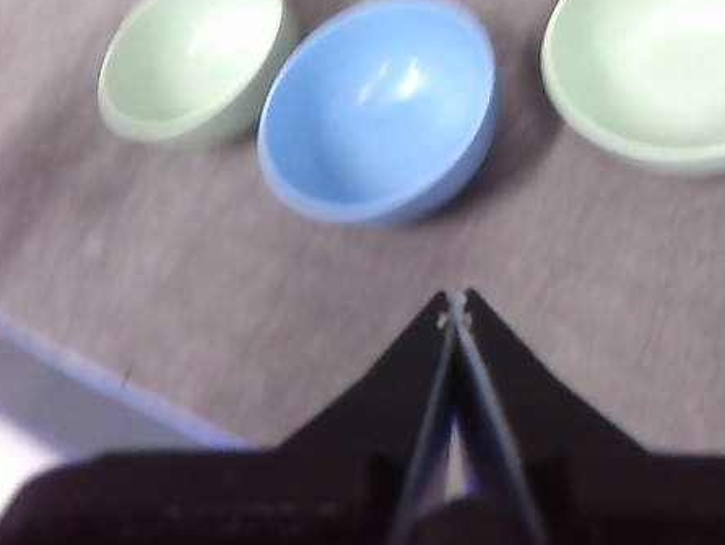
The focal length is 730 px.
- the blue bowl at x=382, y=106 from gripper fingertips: 31.7 centimeters
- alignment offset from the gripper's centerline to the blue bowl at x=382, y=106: left by 4.4 centimeters, down by 5.2 centimeters
